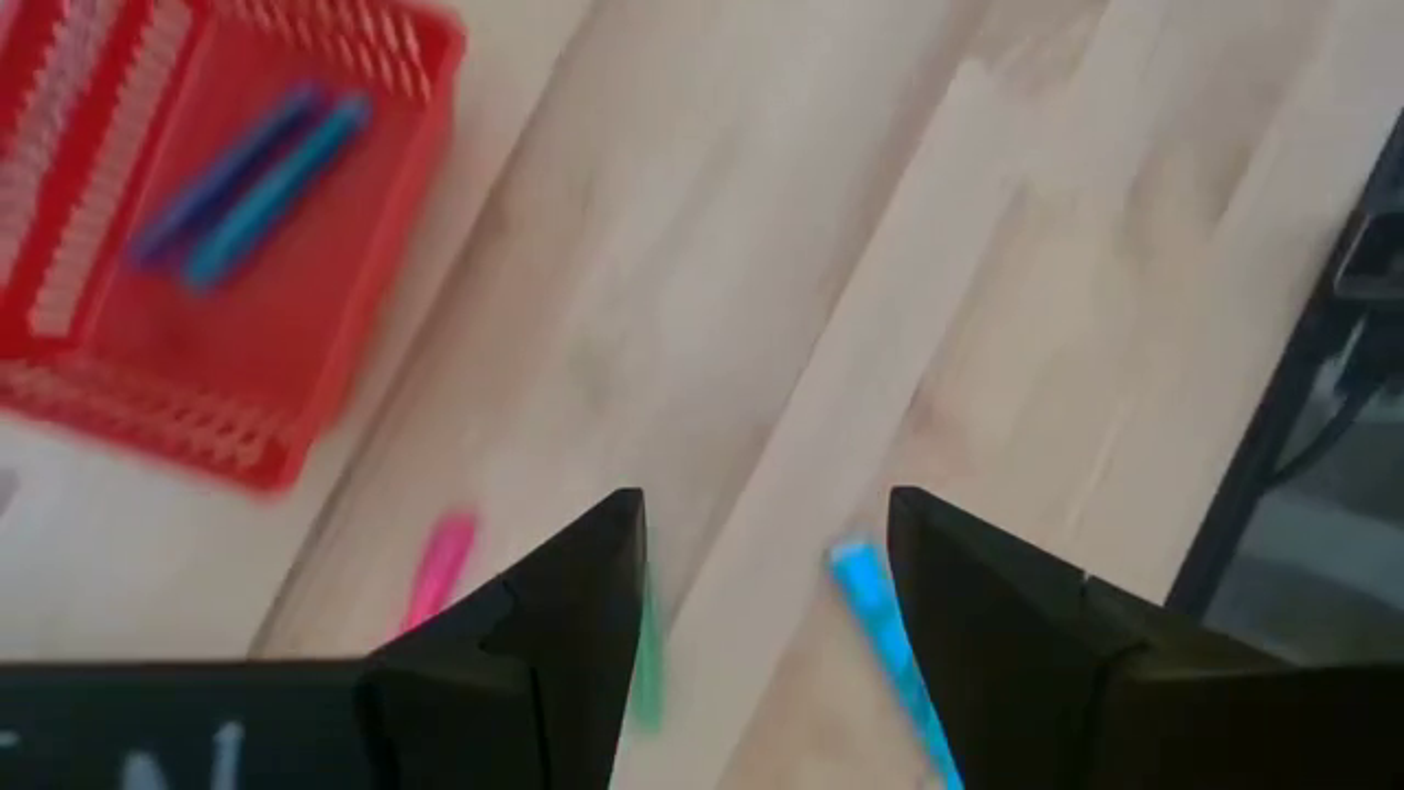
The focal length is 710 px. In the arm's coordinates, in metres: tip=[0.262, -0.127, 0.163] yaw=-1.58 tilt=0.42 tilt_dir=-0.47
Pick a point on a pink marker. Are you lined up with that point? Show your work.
Pink marker: at (439, 571)
Going straight down, the gripper lands at: (649, 463)
Offset right in the image ≈ -0.080 m
Offset up in the image ≈ -0.040 m
Image right, in the arm's axes = (cos(yaw), sin(yaw)) = (cos(-1.58), sin(-1.58)) = (-0.009, -1.000)
Image up, in the arm's axes = (-sin(yaw), cos(yaw)) = (1.000, -0.009)
Move = offset right × image right + offset up × image up = -0.080 × (-0.009, -1.000) + (-0.040) × (1.000, -0.009) = (-0.039, 0.080) m
Target = tip + move = (0.262, -0.127) + (-0.039, 0.080) = (0.223, -0.047) m
Length of the move = √((-0.039)² + 0.080²) = 0.089 m
Lined up (within 0.02 m)? 0.089 ≥ 0.02, so no
